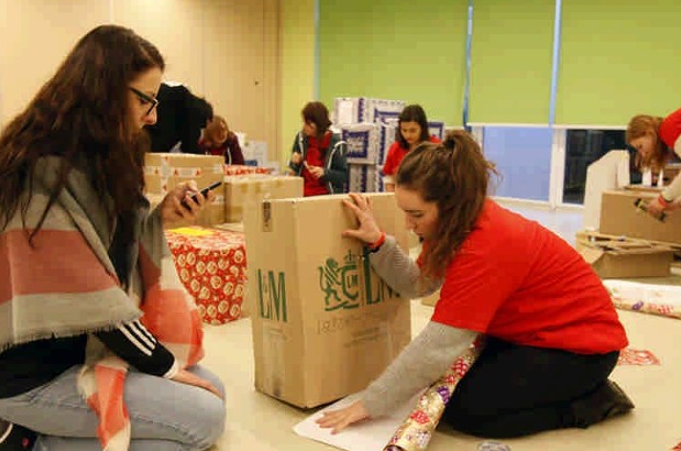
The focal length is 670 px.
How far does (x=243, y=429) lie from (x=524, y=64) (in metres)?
5.82

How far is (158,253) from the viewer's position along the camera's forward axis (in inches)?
71.6

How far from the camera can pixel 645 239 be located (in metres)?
4.25

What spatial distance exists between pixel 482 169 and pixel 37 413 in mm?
1217

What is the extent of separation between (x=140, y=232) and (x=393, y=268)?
72 centimetres

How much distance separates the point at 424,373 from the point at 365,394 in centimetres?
19

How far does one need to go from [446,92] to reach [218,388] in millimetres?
6242

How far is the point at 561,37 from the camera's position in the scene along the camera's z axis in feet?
21.2

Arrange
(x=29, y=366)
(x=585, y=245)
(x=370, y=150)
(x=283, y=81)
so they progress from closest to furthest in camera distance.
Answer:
(x=29, y=366) → (x=585, y=245) → (x=370, y=150) → (x=283, y=81)

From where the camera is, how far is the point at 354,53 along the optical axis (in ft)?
28.5

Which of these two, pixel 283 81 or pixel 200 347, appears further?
pixel 283 81

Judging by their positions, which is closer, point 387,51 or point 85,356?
point 85,356

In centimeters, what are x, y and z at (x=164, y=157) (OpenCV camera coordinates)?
(-104, -40, 409)

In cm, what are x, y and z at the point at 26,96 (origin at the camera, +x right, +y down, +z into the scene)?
(-343, -142, 769)

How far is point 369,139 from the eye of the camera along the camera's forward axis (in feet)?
18.4

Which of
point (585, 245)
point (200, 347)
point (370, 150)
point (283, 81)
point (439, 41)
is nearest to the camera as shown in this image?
point (200, 347)

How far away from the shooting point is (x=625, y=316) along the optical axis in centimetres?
315

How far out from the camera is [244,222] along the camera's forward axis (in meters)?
2.04

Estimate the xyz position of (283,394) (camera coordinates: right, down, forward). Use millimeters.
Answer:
(-170, 507, 2025)

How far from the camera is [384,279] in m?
2.03

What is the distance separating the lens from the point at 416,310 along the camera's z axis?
10.4 feet

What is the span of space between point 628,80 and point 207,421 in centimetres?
553

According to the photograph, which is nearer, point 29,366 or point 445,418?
point 29,366
